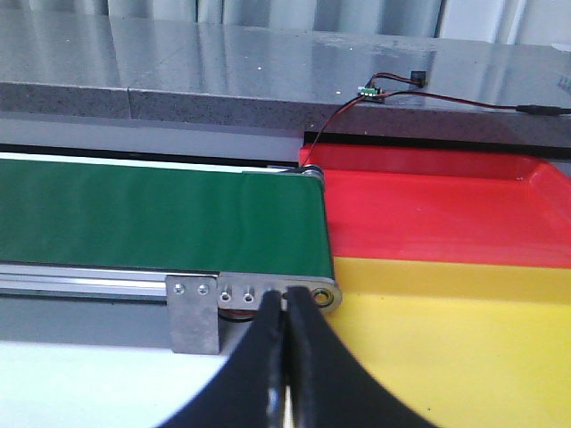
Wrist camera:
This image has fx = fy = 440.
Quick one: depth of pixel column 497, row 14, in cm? 107.3 centimeters.
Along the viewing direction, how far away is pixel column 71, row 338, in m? 0.323 meters.
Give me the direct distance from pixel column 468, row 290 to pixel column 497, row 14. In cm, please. 95.0 centimeters.
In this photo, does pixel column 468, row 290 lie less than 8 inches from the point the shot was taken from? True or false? False.
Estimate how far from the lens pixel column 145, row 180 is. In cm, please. 39.0 centimeters.
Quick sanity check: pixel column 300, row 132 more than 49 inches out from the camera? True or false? False.
